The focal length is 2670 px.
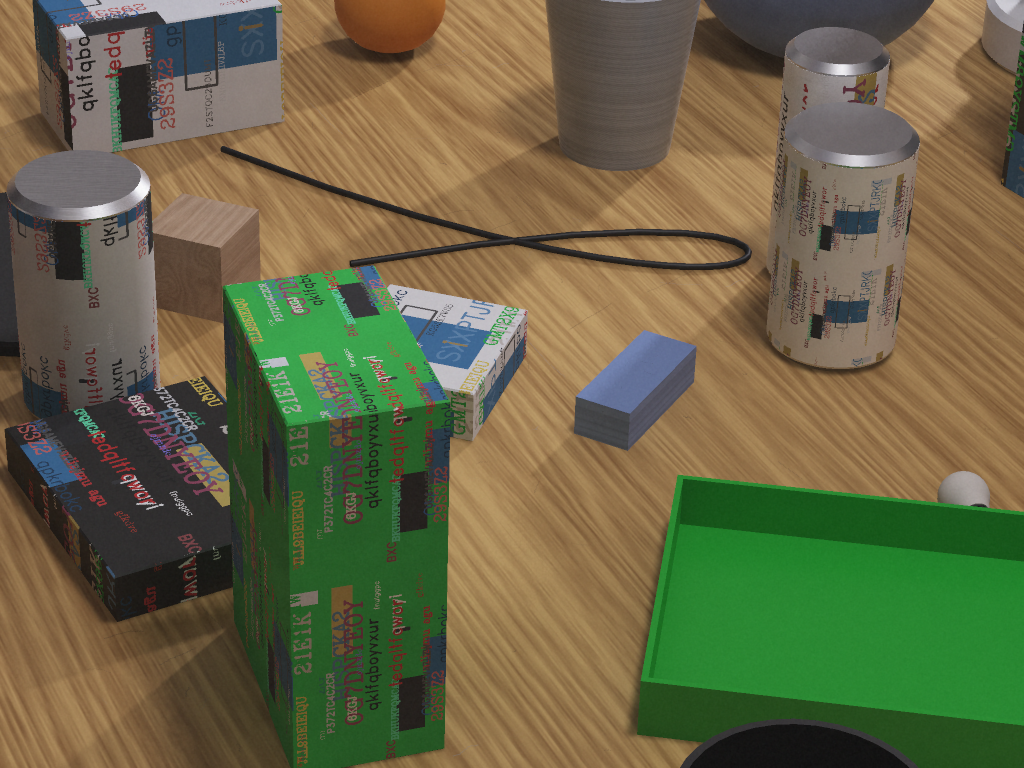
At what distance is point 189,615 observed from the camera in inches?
45.65

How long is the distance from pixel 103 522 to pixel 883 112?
1.436ft

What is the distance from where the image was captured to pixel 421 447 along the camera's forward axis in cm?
100.5

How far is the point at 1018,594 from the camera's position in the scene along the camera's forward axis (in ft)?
3.884

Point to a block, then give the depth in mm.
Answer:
[634,390], 1285 mm

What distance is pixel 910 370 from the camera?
1.348m

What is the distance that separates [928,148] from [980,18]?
19.5 cm

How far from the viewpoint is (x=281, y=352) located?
1024 millimetres

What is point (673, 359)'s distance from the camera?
1.310 metres

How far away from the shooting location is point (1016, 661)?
1143 mm

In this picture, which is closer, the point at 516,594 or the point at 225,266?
the point at 516,594

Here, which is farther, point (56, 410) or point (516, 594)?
point (56, 410)

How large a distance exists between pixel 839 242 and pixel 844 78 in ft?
0.301

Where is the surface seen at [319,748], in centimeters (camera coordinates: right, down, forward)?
(-7.7, 14.6, 106.7)

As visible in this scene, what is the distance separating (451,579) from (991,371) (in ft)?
1.076

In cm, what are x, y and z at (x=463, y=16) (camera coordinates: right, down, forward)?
(-3.1, -23.4, 169.8)

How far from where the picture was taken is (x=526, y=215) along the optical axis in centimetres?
147.6

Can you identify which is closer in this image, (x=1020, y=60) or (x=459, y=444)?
(x=459, y=444)
